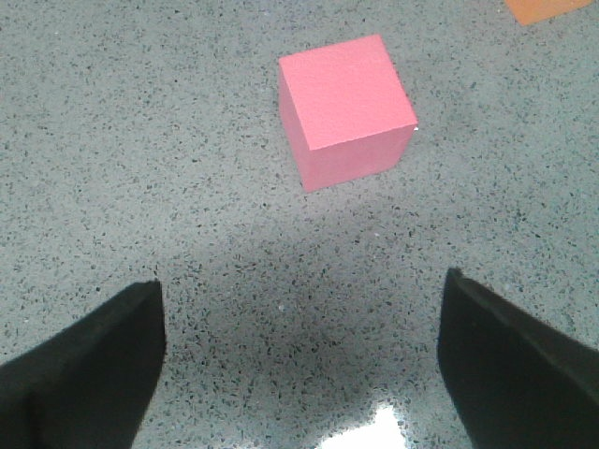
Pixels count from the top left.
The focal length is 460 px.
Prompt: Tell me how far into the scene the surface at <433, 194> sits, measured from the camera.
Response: 28.7 centimetres

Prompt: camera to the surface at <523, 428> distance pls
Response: 8.0 centimetres

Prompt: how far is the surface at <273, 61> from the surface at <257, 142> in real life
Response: 6.3 centimetres

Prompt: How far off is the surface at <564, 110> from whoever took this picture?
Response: 31.0 centimetres

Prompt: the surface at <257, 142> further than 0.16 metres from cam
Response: yes

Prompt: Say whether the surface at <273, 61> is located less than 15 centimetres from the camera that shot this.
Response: no

